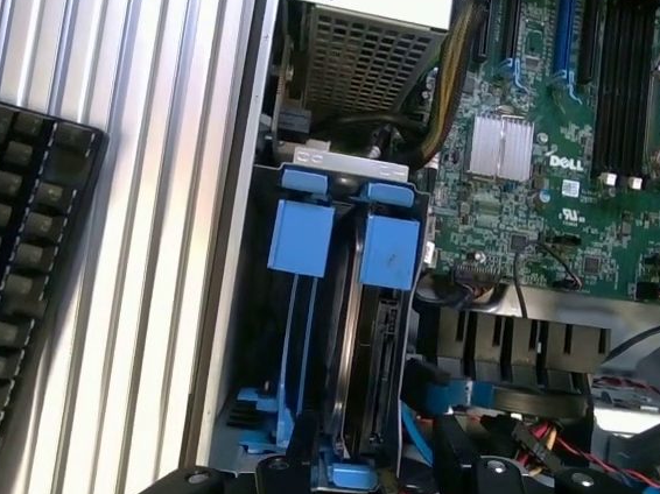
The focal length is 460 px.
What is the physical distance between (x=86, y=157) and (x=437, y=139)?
0.216 meters

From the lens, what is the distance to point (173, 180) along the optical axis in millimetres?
322

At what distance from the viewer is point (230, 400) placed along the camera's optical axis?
0.686 ft

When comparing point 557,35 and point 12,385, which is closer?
point 12,385

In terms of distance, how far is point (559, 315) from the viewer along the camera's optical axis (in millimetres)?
331

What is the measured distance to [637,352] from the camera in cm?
32.1

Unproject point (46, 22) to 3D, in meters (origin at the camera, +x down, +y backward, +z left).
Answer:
(-0.154, -0.318, 0.195)

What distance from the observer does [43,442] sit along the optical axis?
303mm

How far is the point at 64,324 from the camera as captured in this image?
1.008 ft

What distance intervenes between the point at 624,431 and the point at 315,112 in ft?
0.784

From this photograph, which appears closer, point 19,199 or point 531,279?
point 19,199

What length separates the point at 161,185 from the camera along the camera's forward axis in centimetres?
32.1

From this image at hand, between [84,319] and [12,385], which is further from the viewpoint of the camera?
[84,319]

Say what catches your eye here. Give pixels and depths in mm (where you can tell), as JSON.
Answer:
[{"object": "blue drive cage", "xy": [318, 238], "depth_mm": 169}, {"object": "black keyboard", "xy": [14, 290], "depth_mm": 273}, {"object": "blue wire", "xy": [415, 432]}, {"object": "disk", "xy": [376, 368], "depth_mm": 174}]

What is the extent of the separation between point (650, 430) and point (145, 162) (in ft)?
1.092

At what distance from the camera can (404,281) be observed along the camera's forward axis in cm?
17.1

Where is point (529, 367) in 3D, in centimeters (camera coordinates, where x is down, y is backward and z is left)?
(6.3, -23.7, -10.5)

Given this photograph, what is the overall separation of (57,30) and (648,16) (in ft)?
1.398
